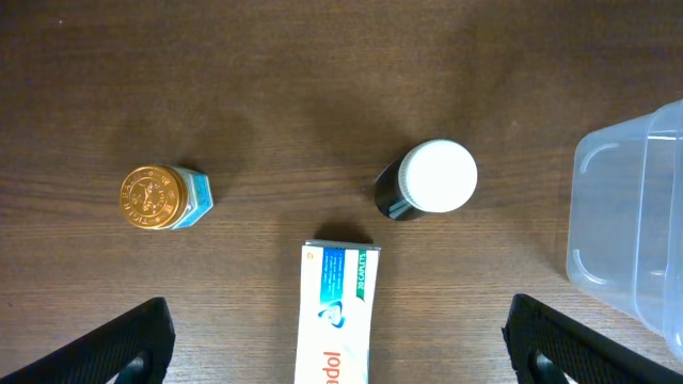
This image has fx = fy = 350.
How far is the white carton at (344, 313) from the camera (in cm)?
22.2
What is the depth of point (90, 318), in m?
0.262
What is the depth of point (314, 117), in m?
0.254
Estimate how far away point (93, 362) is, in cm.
6.6
